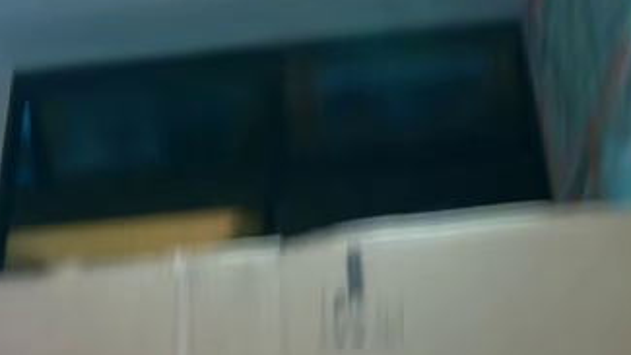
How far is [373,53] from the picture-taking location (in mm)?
2817

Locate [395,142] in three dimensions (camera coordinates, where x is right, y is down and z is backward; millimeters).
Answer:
(343, -146, -2654)

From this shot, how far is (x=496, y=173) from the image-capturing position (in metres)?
2.497

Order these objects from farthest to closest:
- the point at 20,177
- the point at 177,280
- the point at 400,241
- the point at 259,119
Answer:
the point at 20,177 → the point at 259,119 → the point at 177,280 → the point at 400,241

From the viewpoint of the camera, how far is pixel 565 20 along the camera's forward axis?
6.495ft

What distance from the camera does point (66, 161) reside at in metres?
3.058

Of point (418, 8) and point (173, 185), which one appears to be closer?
point (418, 8)

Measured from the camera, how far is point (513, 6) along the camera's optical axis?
2.625 meters

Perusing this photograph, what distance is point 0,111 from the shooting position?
10.541ft

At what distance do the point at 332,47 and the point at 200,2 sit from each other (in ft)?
1.934

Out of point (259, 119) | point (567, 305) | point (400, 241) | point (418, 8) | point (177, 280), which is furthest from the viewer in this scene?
point (259, 119)

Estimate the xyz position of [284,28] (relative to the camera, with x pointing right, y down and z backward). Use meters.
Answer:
(-0.126, -0.660, -2.859)

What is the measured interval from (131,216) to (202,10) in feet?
3.124

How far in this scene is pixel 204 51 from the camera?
9.945ft

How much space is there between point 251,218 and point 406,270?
6.471ft

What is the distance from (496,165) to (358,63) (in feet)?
2.549

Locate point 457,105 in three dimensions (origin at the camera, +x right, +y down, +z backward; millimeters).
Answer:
(607, -305, -2640)

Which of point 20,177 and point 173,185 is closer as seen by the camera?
point 173,185

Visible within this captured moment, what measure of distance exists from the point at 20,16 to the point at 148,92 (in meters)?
0.597

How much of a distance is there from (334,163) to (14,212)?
149.4cm

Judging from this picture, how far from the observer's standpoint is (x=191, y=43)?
9.783ft

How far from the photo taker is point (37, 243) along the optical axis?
2981 mm

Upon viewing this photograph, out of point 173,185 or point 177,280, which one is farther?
point 173,185
